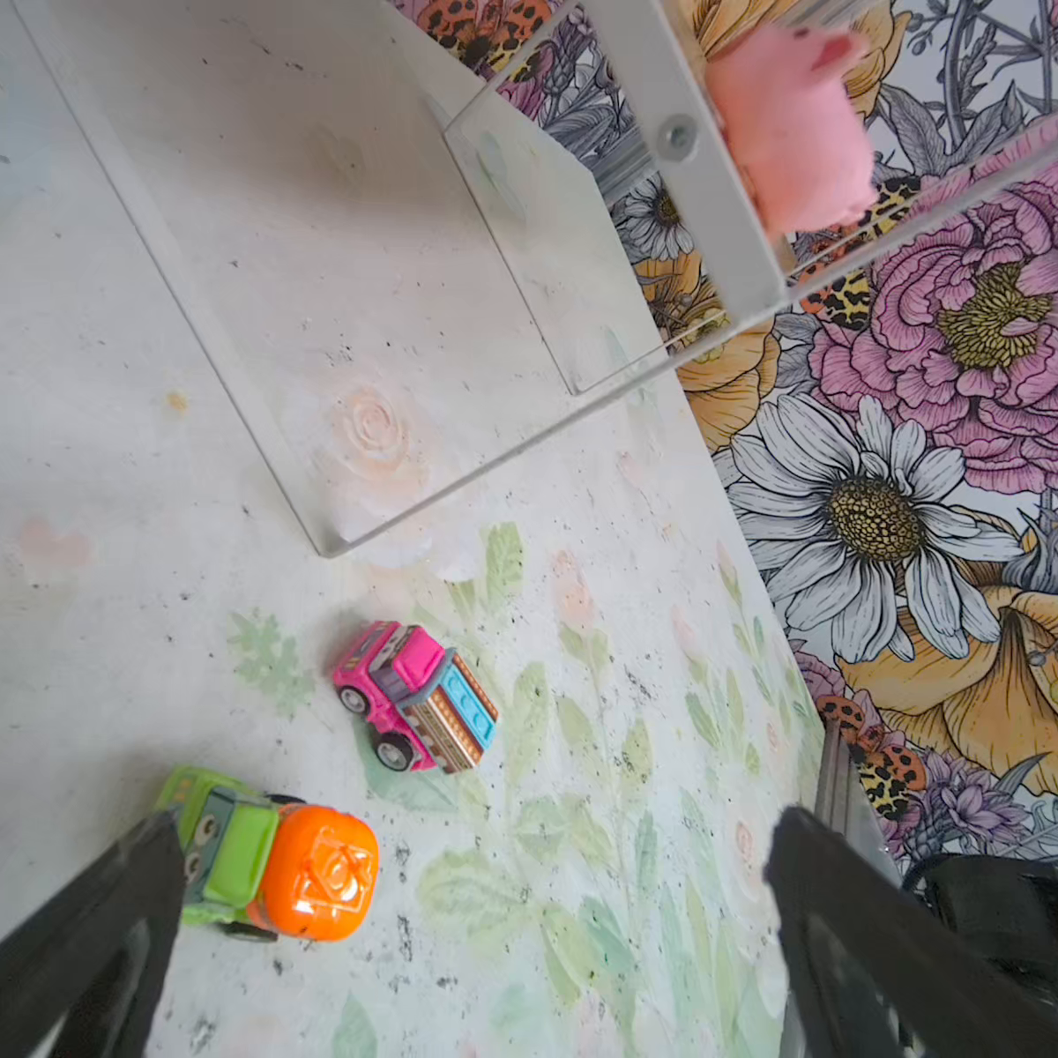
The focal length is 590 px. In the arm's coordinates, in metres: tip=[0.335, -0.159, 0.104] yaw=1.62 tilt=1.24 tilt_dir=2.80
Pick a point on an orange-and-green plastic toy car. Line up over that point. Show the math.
Orange-and-green plastic toy car: at (281, 861)
Going straight down, the gripper lands at: (256, 881)
Gap right in the picture ≈ 0.004 m
Gap up in the picture ≈ 0.004 m
Picture right, in the arm's axes = (cos(yaw), sin(yaw)) = (cos(1.62), sin(1.62)) = (-0.049, 0.999)
Picture up, in the arm's axes = (-sin(yaw), cos(yaw)) = (-0.999, -0.049)
Move = gap right · picture right + gap up · picture up = 0.004 · (-0.049, 0.999) + 0.004 · (-0.999, -0.049) = (-0.004, 0.004) m
New position = tip + move = (0.335, -0.159) + (-0.004, 0.004) = (0.331, -0.155) m
Length of the move = √((-0.004)² + 0.004²) = 0.006 m
Lined up already (within 0.02 m)? 0.006 < 0.02, so yes
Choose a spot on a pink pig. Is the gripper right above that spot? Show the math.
Pink pig: at (798, 141)
Going straight down, the gripper lands at: (256, 881)
Gap right in the picture ≈ 0.022 m
Gap up in the picture ≈ 0.130 m
Picture right, in the arm's axes = (cos(yaw), sin(yaw)) = (cos(1.62), sin(1.62)) = (-0.049, 0.999)
Picture up, in the arm's axes = (-sin(yaw), cos(yaw)) = (-0.999, -0.049)
Move = gap right · picture right + gap up · picture up = 0.022 · (-0.049, 0.999) + 0.130 · (-0.999, -0.049) = (-0.131, 0.016) m
New position = tip + move = (0.335, -0.159) + (-0.131, 0.016) = (0.204, -0.143) m
Length of the move = √((-0.131)² + 0.016²) = 0.132 m
Lined up (within 0.02 m)? 0.132 ≥ 0.02, so no
